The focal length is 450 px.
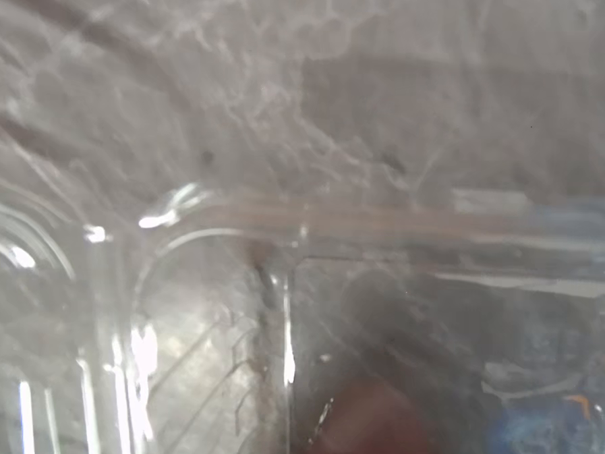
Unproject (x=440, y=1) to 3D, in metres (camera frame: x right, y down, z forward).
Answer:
(0.024, -0.036, 0.077)

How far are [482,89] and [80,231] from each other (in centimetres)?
8.3

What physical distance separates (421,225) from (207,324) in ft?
0.160

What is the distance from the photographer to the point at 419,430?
0.312 feet

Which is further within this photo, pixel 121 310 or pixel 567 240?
pixel 121 310

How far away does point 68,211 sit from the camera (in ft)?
0.324

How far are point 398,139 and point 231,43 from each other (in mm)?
34

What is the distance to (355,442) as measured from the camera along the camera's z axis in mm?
98

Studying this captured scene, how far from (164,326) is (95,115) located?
0.041 metres

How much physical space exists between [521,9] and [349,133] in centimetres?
3.5

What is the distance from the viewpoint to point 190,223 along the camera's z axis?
9.5cm

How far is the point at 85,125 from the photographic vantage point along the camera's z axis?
0.094 meters

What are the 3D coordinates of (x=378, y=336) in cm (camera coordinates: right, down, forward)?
(1.6, 2.1, 9.2)

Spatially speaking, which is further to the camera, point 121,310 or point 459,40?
point 121,310

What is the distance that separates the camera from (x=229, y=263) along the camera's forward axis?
0.095 metres

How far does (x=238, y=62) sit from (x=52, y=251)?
0.177 feet

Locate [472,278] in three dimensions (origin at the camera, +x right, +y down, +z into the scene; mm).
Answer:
(34, 10, 86)

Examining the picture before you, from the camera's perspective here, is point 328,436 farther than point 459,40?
Yes

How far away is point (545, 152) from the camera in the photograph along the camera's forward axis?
7.9 cm

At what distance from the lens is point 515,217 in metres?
0.082

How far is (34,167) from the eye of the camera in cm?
9.8
